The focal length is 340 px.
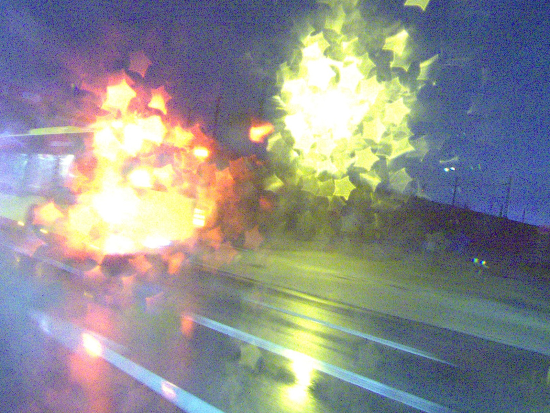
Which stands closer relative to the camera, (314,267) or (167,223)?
(167,223)

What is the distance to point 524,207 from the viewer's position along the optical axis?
23713 mm

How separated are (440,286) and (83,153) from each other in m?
10.9

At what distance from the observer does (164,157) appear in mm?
7098

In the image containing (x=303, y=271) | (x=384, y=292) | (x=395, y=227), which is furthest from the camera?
(x=395, y=227)

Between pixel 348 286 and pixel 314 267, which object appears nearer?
pixel 348 286

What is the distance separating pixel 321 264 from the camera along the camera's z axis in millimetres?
12692

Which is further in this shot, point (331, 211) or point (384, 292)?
point (331, 211)

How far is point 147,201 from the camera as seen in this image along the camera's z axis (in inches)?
268

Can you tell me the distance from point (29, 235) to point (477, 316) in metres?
10.8

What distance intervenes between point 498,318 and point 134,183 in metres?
8.14

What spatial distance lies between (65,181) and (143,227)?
264 cm

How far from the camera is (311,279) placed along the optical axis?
9279 mm

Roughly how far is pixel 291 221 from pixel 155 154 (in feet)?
62.7

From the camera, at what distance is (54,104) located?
25661 millimetres

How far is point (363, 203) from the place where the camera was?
4137 centimetres

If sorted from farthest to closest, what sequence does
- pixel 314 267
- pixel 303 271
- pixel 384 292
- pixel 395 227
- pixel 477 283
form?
pixel 395 227, pixel 477 283, pixel 314 267, pixel 303 271, pixel 384 292

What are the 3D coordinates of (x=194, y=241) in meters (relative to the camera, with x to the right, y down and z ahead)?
(-1.93, 0.80, 8.03)

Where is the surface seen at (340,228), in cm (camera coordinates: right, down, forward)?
(529, 174, 2791)

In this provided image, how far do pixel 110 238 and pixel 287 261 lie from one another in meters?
7.06

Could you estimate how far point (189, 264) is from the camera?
30.1 feet

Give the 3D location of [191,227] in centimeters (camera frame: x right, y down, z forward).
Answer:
(-196, 47, 792)

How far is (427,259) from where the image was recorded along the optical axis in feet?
57.1
